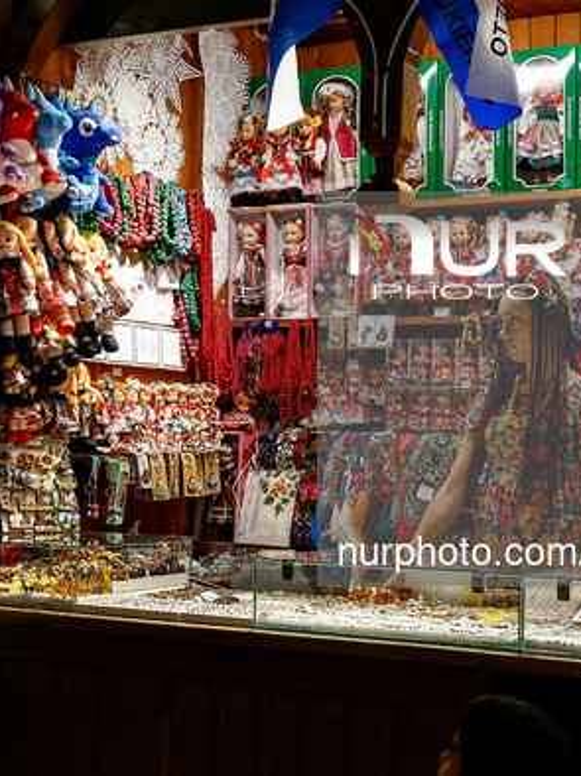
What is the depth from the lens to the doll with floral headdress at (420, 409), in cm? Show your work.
Opposite edges: (422, 392), (419, 430)
Physical size across the view ≈ 10.8 cm
Apparent size = sqrt((422 - 419)^2 + (430 - 392)^2) = 38 px
Focal length ≈ 1200 px
Depth = focal length * physical size / apparent size = 1200 * 10.8 / 38 = 341.1 cm
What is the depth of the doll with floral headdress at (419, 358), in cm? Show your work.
Opposite edges: (421, 338), (418, 384)
Physical size across the view ≈ 12.7 cm
Apparent size = sqrt((421 - 418)^2 + (384 - 338)^2) = 46 px
Depth = focal length * physical size / apparent size = 1200 * 12.7 / 46 = 331.3 cm
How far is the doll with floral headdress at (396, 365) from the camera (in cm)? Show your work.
Opposite edges: (398, 339), (396, 385)
Physical size across the view ≈ 12.7 cm
Apparent size = sqrt((398 - 396)^2 + (385 - 339)^2) = 46 px
Depth = focal length * physical size / apparent size = 1200 * 12.7 / 46 = 331.3 cm
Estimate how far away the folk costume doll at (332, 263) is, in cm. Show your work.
Opposite edges: (337, 209), (336, 315)
Physical size across the view ≈ 33.3 cm
Apparent size = sqrt((337 - 336)^2 + (315 - 209)^2) = 106 px
Depth = focal length * physical size / apparent size = 1200 * 33.3 / 106 = 377.0 cm
